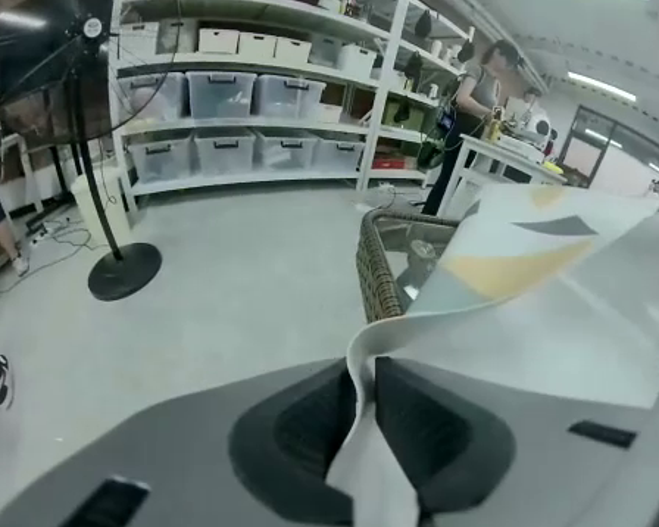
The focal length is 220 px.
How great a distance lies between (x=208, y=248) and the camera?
3.906ft

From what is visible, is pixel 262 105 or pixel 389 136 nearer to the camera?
pixel 262 105

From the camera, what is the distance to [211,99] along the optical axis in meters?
1.112

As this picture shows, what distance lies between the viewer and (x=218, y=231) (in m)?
1.309

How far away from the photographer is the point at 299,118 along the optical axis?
1.503 meters

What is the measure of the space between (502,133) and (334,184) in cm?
150.8

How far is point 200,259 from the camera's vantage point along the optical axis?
1116mm

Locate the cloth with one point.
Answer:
[550,305]

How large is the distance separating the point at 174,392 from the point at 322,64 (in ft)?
6.791

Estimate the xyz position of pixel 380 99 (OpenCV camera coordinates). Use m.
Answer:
(0.399, -1.415, 1.595)

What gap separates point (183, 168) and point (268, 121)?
688 millimetres

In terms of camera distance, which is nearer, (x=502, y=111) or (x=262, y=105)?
(x=502, y=111)

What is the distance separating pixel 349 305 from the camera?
1.024 metres

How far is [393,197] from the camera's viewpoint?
6.837 ft

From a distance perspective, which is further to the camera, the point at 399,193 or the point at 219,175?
the point at 399,193

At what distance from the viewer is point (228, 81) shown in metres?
1.056

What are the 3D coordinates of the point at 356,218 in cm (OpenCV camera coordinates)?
(20.3, -34.2, 165.3)

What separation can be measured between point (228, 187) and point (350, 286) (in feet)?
4.519
